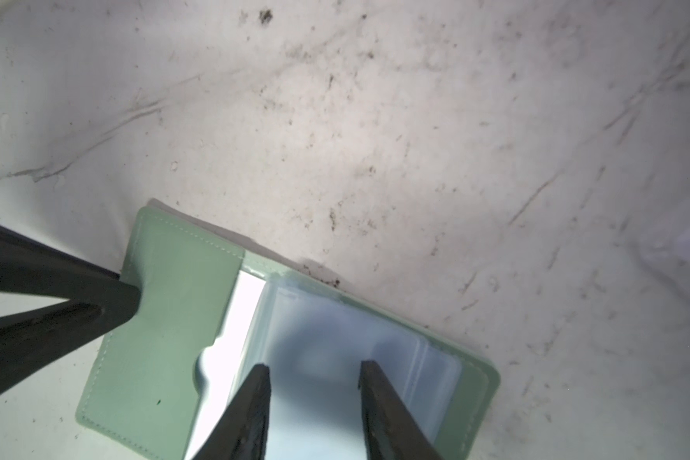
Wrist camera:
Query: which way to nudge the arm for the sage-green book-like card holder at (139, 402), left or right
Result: left
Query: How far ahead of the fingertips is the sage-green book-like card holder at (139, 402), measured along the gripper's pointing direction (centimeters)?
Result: 2
